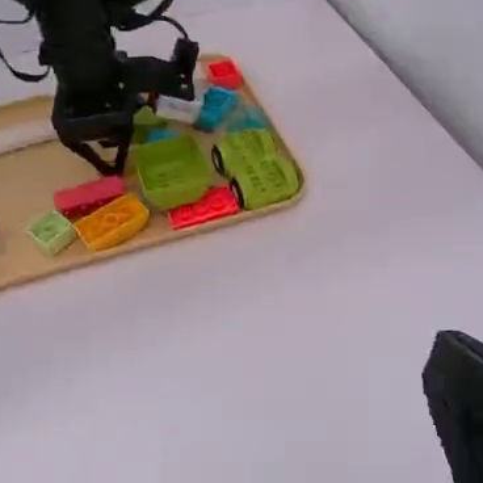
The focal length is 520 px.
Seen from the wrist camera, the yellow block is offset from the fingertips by 63 millimetres left.
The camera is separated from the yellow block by 468 millimetres.
